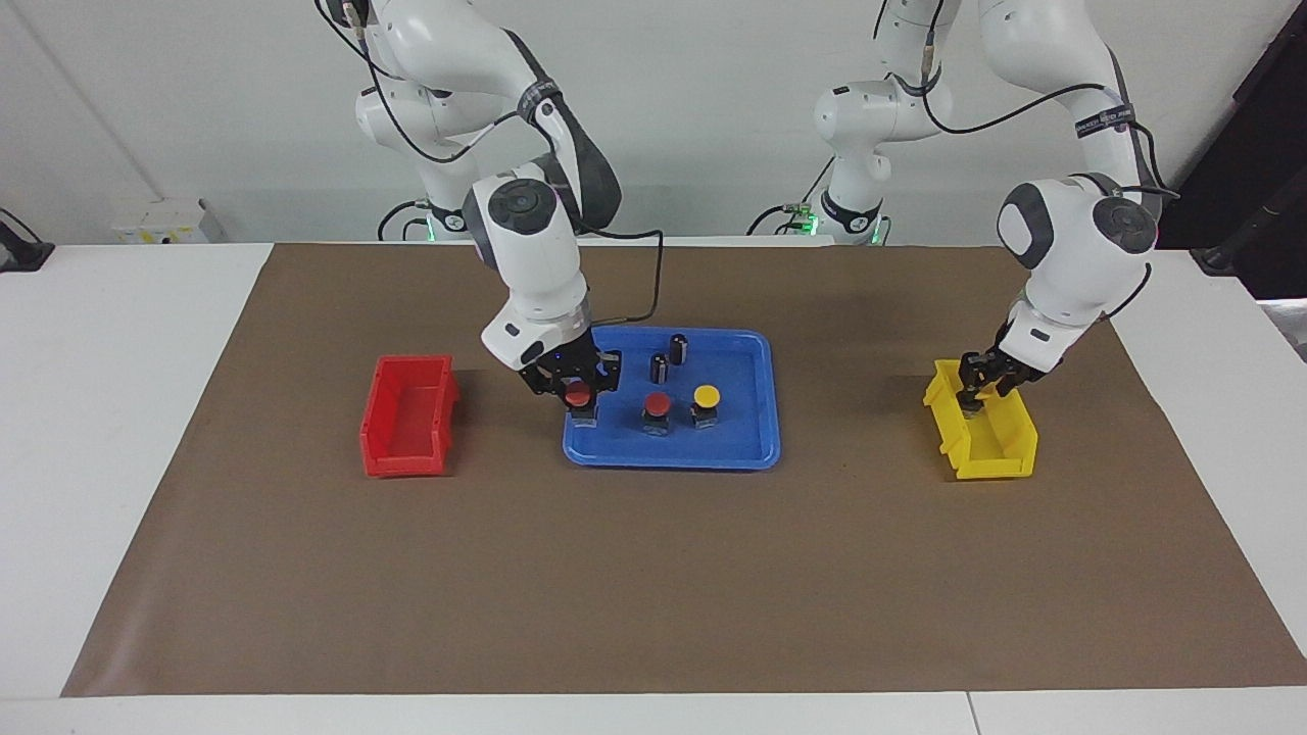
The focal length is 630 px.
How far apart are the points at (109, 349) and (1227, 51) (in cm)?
258.6
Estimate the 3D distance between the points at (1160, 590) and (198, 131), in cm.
230.1
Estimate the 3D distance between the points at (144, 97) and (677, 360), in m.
1.600
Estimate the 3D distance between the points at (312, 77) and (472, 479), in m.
1.236
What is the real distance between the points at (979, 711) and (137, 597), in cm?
110.5
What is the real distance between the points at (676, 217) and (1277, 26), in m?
1.599
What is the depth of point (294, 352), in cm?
108.0
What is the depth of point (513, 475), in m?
0.955
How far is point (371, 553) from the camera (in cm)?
88.2
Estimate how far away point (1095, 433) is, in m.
1.019
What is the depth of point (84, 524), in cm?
89.8
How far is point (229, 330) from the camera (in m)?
1.104
